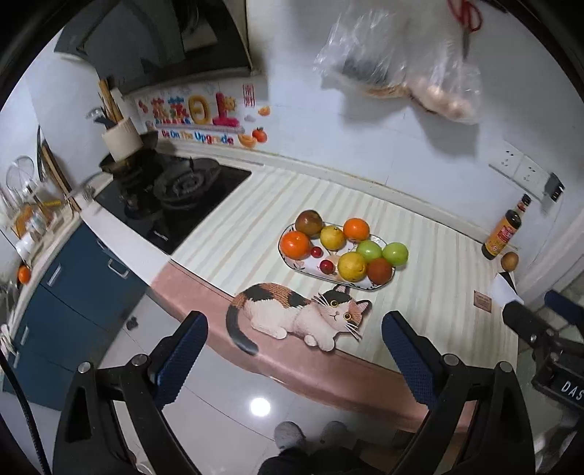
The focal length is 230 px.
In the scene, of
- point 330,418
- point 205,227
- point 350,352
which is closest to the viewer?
point 350,352

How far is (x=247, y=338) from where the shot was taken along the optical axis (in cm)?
41.3

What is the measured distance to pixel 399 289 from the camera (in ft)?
1.55

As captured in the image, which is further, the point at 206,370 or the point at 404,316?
the point at 206,370

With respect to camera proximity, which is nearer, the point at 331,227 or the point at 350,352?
the point at 350,352

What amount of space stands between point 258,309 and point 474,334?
52.7cm

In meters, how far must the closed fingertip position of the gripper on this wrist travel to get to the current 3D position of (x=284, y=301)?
0.34

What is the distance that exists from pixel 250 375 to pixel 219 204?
0.89 m

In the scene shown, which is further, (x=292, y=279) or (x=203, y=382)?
(x=203, y=382)

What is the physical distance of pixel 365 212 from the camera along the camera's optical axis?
62.2 centimetres

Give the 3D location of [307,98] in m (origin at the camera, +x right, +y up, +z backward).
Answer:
(0.039, 0.420, -0.527)

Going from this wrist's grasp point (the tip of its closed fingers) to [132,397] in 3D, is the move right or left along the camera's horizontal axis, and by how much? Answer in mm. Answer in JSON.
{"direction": "left", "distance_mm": 52}

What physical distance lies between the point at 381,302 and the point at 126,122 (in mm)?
1084

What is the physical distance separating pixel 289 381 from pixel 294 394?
74.4cm

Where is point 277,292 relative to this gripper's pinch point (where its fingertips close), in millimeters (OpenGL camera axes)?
(-35, -61, -344)

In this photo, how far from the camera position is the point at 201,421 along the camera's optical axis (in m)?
0.85

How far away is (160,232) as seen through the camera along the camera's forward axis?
581 mm

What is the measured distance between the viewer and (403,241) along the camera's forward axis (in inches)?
21.94

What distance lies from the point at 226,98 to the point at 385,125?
52.8cm

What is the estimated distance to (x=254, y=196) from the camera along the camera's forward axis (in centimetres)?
66.7

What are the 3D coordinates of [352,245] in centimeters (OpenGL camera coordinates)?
(14.5, 0.7, -54.1)

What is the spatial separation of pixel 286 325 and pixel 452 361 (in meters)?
0.39

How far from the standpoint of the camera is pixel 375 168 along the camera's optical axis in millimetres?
607

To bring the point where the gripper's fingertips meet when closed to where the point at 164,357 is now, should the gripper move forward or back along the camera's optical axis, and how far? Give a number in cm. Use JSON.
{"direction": "back", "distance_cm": 5.9}

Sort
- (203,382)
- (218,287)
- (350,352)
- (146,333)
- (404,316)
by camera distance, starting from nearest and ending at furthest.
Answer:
(350,352) < (404,316) < (218,287) < (203,382) < (146,333)

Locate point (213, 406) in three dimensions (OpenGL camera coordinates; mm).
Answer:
(-422, -835, -914)

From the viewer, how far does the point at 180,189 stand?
67.3 centimetres
